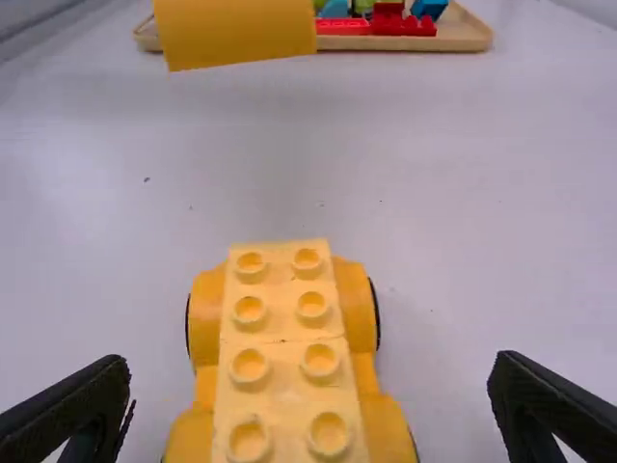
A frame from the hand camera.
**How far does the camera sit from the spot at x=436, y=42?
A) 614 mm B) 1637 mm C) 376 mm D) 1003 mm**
C) 376 mm

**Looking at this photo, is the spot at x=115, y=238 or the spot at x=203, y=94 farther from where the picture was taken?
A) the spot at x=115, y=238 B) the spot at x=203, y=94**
B) the spot at x=203, y=94

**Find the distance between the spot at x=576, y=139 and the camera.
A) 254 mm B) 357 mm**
A) 254 mm

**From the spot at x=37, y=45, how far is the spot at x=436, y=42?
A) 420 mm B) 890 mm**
A) 420 mm

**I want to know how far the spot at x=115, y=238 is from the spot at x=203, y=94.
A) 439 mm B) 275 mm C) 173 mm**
C) 173 mm

